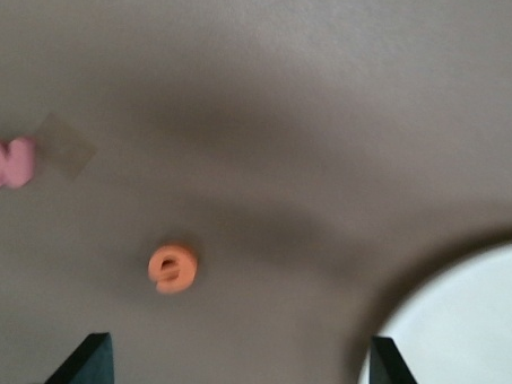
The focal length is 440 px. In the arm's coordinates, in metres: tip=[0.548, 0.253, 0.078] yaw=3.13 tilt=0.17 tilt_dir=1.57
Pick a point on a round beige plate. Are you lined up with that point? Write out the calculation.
Round beige plate: pixel (508, 343)
Spot straight below the gripper: (252, 252)
Gap right in the image ≈ 0.151 m
Gap up in the image ≈ -0.060 m
Image right, in the arm's axes = (cos(yaw), sin(yaw)) = (cos(3.13), sin(3.13)) = (-1.000, 0.012)
Image up, in the arm's axes = (-sin(yaw), cos(yaw)) = (-0.012, -1.000)
Move = gap right × image right + gap up × image up = 0.151 × (-1.000, 0.012) + (-0.060) × (-0.012, -1.000) = (-0.150, 0.062) m
Target = tip + move = (0.548, 0.253) + (-0.150, 0.062) = (0.398, 0.315) m
Distance to move = √((-0.150)² + 0.062²) = 0.162 m
Lined up (within 0.02 m)? 0.162 ≥ 0.02, so no
